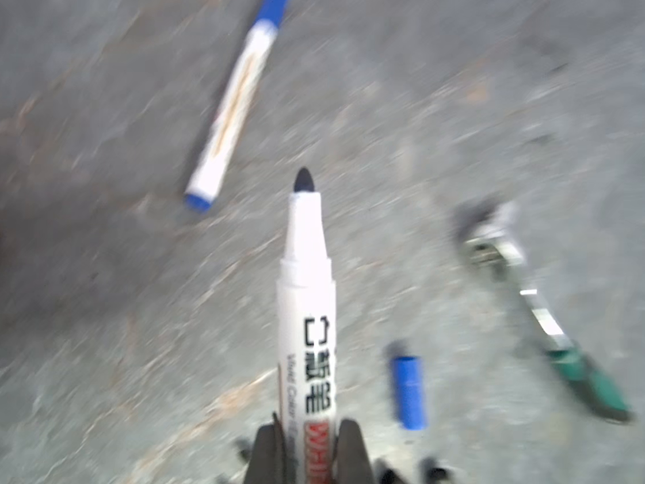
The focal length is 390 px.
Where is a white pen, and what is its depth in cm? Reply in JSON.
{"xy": [305, 286], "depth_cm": 8.4}
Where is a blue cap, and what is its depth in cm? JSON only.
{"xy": [405, 366], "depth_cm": 21.0}
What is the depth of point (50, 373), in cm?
17.3
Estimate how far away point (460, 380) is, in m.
0.232
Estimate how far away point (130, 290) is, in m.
0.188
